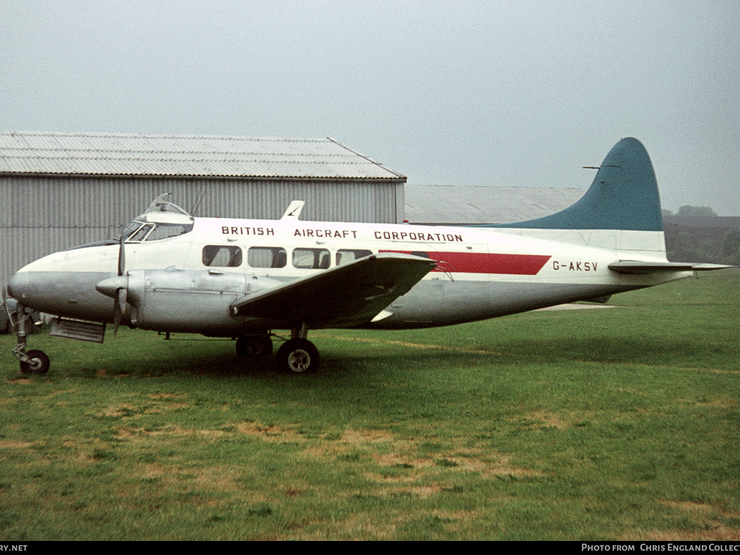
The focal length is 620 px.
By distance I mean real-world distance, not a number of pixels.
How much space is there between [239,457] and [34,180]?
19381mm

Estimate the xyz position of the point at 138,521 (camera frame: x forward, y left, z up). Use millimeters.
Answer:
(4748, 1797, -1898)

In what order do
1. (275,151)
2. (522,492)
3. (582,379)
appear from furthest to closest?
(275,151), (582,379), (522,492)

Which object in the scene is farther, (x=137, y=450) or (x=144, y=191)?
(x=144, y=191)

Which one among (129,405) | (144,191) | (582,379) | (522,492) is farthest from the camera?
(144,191)

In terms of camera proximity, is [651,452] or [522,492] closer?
[522,492]

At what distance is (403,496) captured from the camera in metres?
5.50

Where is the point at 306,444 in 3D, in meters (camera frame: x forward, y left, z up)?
(7.26, 0.75, -1.97)

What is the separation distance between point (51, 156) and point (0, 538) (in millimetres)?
22600

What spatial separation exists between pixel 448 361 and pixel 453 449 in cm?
649

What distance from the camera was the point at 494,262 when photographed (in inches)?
531

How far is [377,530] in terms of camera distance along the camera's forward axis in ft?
15.5

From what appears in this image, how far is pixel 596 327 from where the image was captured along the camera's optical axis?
783 inches

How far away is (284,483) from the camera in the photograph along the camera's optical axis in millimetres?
5837

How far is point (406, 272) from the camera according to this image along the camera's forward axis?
950 centimetres

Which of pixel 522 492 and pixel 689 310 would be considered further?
pixel 689 310

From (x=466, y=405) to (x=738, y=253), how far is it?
1961 inches

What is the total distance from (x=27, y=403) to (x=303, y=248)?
5600 mm

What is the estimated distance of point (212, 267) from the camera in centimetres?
1180

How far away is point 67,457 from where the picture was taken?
21.1 feet

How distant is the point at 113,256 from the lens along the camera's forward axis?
11504 millimetres

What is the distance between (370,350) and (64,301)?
7.09 meters

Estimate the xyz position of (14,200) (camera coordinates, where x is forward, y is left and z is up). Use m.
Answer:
(21.58, 12.59, 2.74)
